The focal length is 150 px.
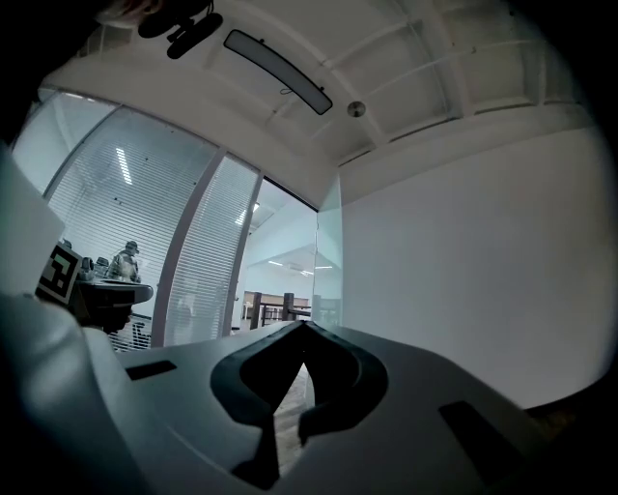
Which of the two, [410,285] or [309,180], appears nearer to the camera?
[410,285]

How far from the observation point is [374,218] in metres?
1.66

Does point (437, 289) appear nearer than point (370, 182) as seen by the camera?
Yes

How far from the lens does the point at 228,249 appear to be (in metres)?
1.03

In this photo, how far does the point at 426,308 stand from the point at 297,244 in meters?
2.35

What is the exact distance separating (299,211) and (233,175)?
2133 millimetres

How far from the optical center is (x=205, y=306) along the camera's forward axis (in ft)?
2.70

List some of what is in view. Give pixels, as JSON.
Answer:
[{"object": "person", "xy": [125, 260]}]

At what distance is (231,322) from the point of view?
36.03 inches

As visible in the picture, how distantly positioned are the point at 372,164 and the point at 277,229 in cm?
262.0

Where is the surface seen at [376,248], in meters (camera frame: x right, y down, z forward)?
(0.779, 0.013, 1.542)

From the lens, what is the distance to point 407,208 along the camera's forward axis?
1384mm

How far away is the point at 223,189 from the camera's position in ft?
3.54

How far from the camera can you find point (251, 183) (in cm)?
129.1

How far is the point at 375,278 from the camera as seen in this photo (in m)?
1.45

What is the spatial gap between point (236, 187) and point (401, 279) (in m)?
1.78

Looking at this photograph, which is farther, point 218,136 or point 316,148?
point 316,148

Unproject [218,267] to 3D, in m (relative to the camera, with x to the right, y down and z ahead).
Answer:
(-0.641, 0.142, 0.954)
